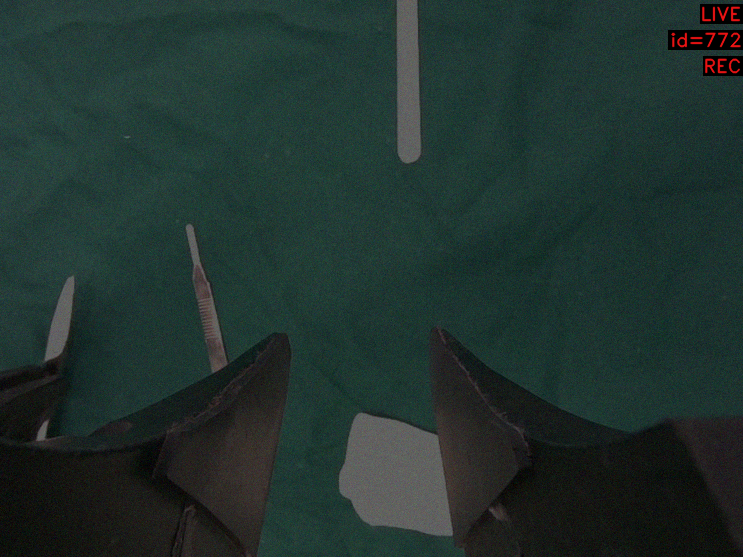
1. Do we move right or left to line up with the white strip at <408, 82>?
Easy: right.
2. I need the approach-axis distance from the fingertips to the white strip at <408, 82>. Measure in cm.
Approx. 13.8 centimetres.
